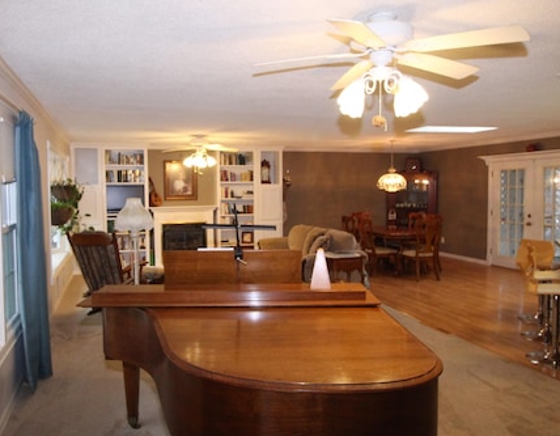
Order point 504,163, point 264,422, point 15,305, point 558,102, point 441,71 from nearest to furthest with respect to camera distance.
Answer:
point 264,422 < point 441,71 < point 15,305 < point 558,102 < point 504,163

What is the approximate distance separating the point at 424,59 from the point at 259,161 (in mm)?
7296

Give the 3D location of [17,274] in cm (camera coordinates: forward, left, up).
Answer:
(352, 180, -39)

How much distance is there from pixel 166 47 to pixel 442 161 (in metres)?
8.12

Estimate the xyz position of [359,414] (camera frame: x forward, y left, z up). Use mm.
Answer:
(1475, -242, -594)

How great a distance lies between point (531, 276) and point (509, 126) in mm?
2986

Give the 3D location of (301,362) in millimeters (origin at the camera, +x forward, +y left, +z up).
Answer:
(1705, -78, -500)

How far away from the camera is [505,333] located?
4.76 m

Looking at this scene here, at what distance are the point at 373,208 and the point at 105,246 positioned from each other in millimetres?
6506

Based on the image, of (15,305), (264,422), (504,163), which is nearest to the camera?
(264,422)

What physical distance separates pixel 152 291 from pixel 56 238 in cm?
506

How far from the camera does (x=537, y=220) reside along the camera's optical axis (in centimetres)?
772

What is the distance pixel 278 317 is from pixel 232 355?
528 mm

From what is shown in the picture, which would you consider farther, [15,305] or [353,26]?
[15,305]

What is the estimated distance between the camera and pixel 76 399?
3.53m

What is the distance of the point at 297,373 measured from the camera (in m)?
1.60

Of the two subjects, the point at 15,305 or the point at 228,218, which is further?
the point at 228,218

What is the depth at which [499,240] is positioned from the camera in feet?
27.8

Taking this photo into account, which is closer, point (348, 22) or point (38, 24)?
point (348, 22)

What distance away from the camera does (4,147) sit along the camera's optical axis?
3.25 meters

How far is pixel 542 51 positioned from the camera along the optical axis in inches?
107

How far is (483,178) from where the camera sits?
28.8 ft

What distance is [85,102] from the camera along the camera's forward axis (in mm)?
4507
